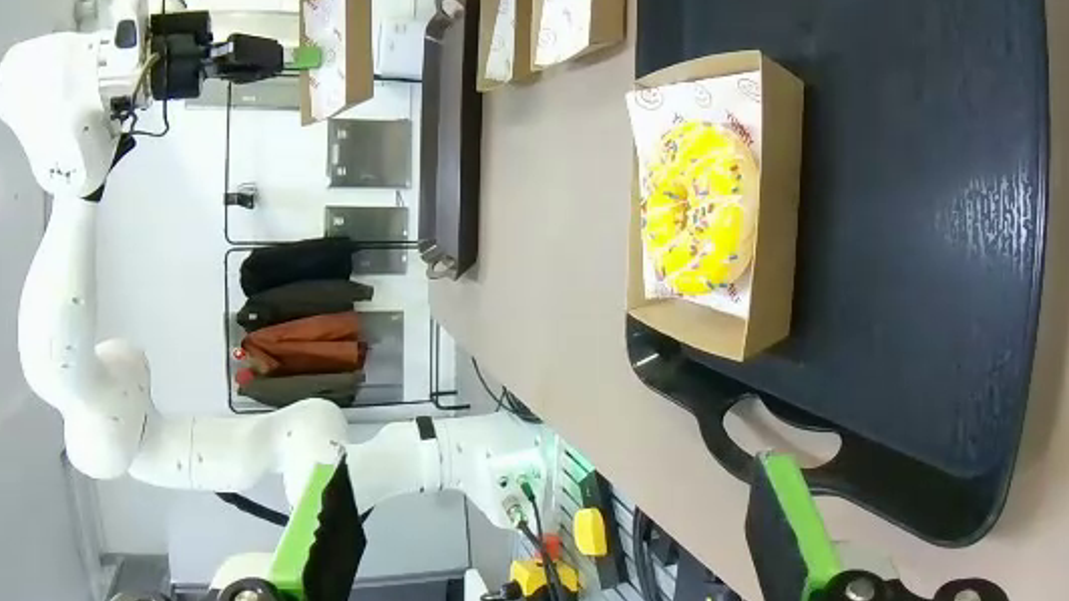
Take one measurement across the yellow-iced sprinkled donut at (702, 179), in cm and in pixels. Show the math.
Physical span ≈ 8.9 cm
Opposite edges: (700, 123), (700, 294)
Apparent span = 294 - 123 = 171 px
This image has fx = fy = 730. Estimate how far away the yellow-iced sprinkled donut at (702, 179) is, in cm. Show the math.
Distance = focal length × physical span / apparent span = 730 × 8.9 / 171 = 38.0 cm
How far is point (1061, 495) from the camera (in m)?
0.201
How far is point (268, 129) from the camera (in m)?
3.983
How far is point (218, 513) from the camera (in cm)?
409.0
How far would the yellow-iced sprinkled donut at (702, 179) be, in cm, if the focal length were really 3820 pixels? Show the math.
Distance = focal length × physical span / apparent span = 3820 × 8.9 / 171 = 198.8 cm
